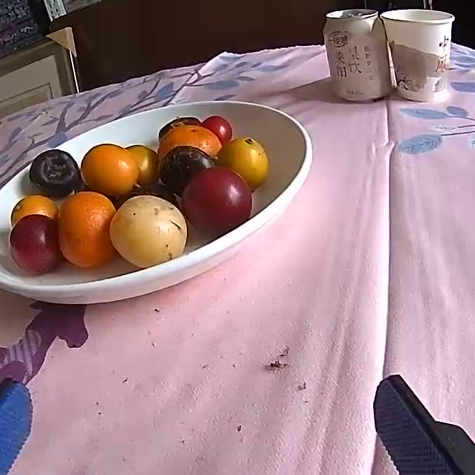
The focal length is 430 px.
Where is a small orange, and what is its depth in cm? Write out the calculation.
Pixel: (87, 215)
Opposite edges: (86, 191), (87, 266)
Size in pixels = sqrt((87 - 86)^2 + (266 - 191)^2) = 75 px
Actual size ≈ 4.5 cm
Distance from the camera = focal length * actual size / size in pixels = 430 * 4.5 / 75 = 25.8 cm
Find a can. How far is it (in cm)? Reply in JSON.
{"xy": [358, 57], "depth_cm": 36.2}
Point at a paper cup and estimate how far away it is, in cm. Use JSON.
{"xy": [416, 32], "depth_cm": 31.2}
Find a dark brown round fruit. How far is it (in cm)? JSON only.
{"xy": [184, 161], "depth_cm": 26.2}
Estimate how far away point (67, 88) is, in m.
1.195
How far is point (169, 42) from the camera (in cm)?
113.1
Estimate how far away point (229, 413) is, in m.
0.174
